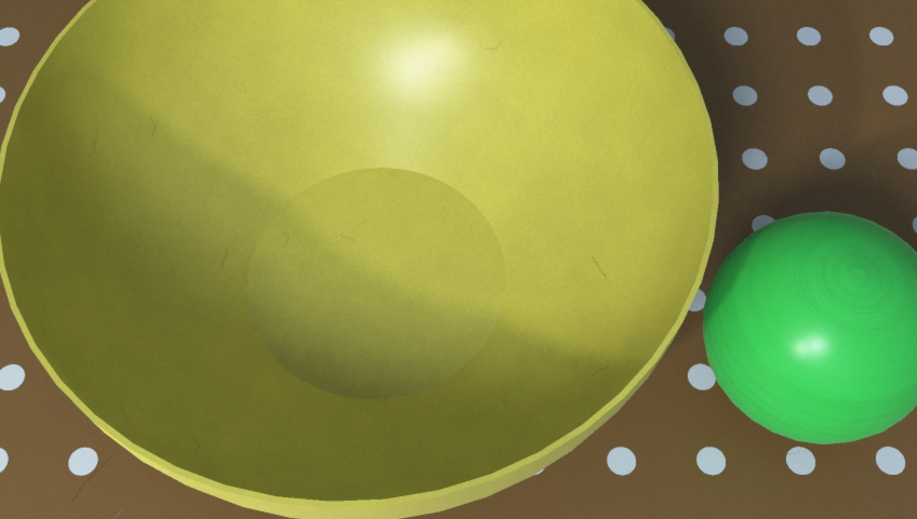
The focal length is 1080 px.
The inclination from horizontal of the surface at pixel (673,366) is 0 degrees.
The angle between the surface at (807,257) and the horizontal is 23 degrees.
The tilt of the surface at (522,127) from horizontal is 39 degrees.
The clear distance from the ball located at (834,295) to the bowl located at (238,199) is 1.1 cm.
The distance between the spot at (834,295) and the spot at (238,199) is 16.2 cm.
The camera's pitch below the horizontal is 62 degrees.
